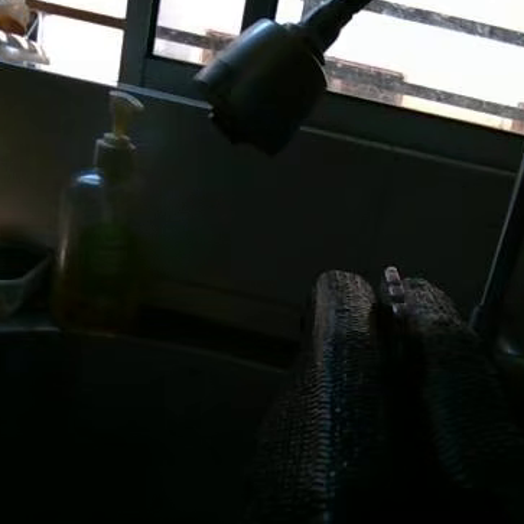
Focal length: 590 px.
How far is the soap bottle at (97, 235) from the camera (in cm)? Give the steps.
Physical size ≈ 15.7 cm
Endpoints: (96, 329), (99, 139)
Size in pixels = √((99 − 96)² + (329 − 139)²) = 190 px
Distance from the camera = focal length × physical size / size in pixels = 590 × 15.7 / 190 = 48.8 cm
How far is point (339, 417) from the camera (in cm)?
6.3
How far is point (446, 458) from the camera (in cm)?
6.1
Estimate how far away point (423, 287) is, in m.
0.099
